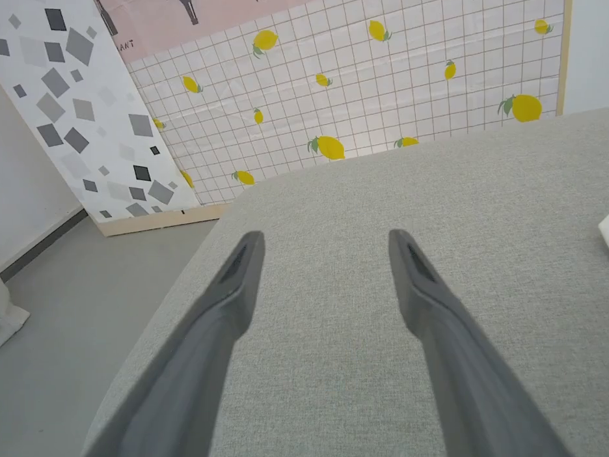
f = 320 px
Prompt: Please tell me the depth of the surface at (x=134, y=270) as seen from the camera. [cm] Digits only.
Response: 123.2

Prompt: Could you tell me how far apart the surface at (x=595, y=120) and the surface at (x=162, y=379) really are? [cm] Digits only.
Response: 57.0

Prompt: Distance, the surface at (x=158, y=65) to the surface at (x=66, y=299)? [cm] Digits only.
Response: 93.6

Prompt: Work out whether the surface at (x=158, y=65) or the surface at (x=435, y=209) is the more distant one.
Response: surface at (x=158, y=65)

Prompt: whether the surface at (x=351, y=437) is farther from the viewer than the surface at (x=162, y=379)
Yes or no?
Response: Yes.

